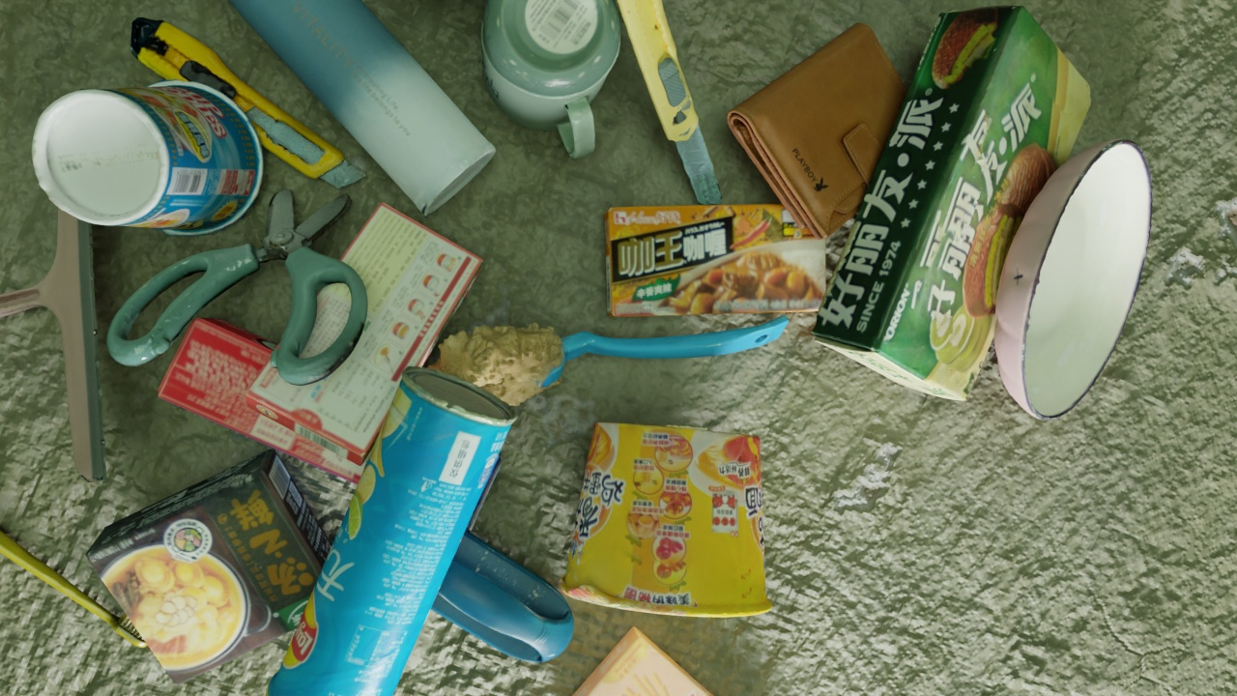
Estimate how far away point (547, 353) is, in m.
0.57
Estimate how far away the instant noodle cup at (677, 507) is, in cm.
57.2
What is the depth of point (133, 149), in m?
0.47
